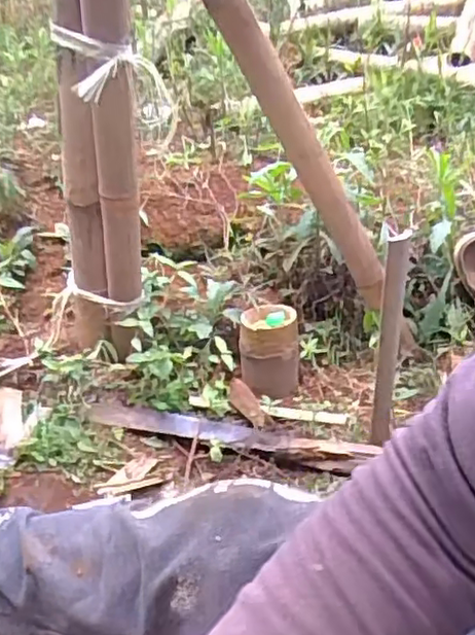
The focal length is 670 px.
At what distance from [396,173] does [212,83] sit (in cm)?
56.0

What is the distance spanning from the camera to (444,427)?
31.9cm

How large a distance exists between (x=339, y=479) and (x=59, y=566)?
40.8 centimetres

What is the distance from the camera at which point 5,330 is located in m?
1.14

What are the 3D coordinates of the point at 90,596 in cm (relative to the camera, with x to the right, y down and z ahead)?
(-12.6, 24.1, 57.1)

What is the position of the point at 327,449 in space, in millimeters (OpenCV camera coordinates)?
(122, 178, 887)

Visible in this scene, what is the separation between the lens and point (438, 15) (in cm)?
184.4

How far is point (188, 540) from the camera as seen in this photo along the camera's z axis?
0.53 meters

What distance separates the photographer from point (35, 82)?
1.68 meters

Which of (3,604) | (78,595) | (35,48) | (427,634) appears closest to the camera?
(427,634)

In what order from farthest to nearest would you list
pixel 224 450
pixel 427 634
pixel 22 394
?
pixel 22 394
pixel 224 450
pixel 427 634

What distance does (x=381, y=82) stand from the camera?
1.66 m

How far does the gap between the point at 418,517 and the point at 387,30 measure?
189.4cm

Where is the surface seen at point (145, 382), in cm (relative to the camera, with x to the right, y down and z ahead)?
(-13.9, 10.1, 102.5)

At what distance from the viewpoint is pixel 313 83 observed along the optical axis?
1.75 meters

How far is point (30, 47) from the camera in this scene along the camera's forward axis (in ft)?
5.42

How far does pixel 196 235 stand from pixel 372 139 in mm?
544

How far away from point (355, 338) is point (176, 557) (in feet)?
2.05

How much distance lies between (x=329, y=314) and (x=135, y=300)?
0.34 m

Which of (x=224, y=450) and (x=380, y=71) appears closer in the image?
(x=224, y=450)

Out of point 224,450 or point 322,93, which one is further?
point 322,93

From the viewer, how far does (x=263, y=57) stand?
87.6cm

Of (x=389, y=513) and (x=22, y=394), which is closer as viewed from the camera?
(x=389, y=513)
